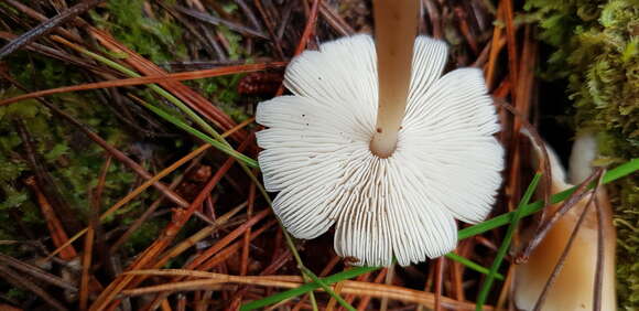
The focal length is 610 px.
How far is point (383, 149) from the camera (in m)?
0.126
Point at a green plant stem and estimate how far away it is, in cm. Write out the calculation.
Location: (472, 265)
Endpoints: (446, 254), (502, 278)
Span in pixels = √((502 - 446)² + (278 - 254)²) = 61 px
Actual span ≈ 1.3 cm
Depth = focal length · actual span / span in pixels = 610 · 1.3 / 61 = 13.0 cm
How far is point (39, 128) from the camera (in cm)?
12.6
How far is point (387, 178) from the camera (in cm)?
12.5
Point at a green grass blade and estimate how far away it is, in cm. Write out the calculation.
Location: (539, 204)
Endpoints: (459, 237), (638, 164)
Span in pixels = √((638 - 459)² + (237 - 164)²) = 193 px
Actual span ≈ 3.9 cm
Depth = focal length · actual span / span in pixels = 610 · 3.9 / 193 = 12.3 cm
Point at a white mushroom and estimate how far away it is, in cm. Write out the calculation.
Location: (365, 179)
Endpoints: (259, 132), (499, 177)
Span in pixels = √((499 - 259)² + (177 - 132)²) = 244 px
Actual span ≈ 5.0 cm
Depth = focal length · actual span / span in pixels = 610 · 5.0 / 244 = 12.5 cm
